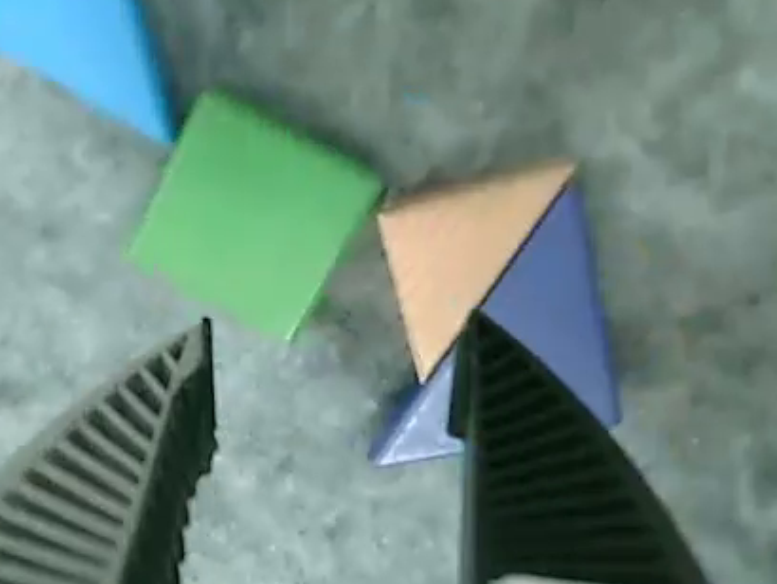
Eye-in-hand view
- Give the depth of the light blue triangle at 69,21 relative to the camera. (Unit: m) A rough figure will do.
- The light blue triangle at 69,21 sits about 0.14 metres away.
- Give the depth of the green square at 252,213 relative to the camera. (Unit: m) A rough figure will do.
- The green square at 252,213 sits about 0.15 metres away.
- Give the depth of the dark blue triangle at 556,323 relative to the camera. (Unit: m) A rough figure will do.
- The dark blue triangle at 556,323 sits about 0.15 metres away.
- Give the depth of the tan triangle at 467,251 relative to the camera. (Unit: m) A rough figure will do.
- The tan triangle at 467,251 sits about 0.15 metres away.
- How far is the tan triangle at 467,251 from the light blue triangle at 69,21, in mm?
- My estimate is 75 millimetres.
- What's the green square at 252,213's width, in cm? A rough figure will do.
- 3 centimetres or so.
